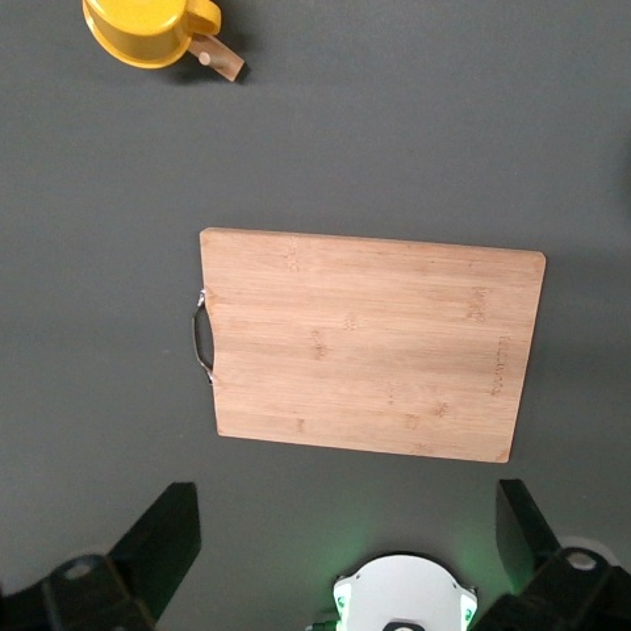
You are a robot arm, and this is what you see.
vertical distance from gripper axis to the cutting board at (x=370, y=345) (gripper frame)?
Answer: 0.6 cm up
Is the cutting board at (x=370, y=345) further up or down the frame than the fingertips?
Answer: up
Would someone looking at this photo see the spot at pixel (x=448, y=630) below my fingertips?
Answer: yes
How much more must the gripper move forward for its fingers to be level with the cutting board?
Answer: 35.9 cm
